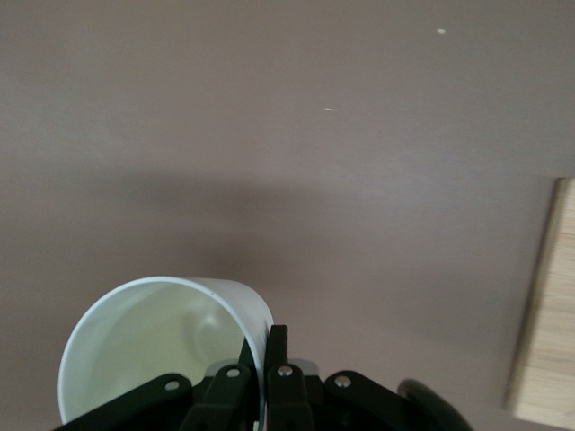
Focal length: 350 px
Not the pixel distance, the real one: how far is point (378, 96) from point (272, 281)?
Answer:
Approximately 8 inches
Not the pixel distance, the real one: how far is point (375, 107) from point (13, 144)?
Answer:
Approximately 15 inches
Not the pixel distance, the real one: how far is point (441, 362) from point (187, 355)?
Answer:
Approximately 11 inches
